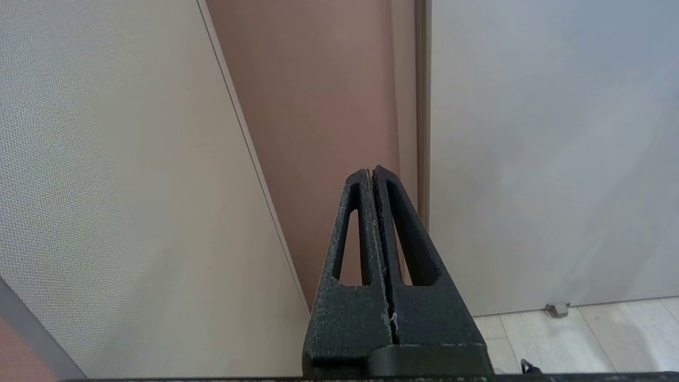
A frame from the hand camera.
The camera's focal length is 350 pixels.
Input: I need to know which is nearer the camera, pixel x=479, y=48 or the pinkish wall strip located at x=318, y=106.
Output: pixel x=479, y=48
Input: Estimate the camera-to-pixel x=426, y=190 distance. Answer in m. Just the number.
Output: 0.648
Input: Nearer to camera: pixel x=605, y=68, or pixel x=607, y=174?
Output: pixel x=605, y=68
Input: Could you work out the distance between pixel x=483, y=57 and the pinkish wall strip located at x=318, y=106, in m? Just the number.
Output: 0.266
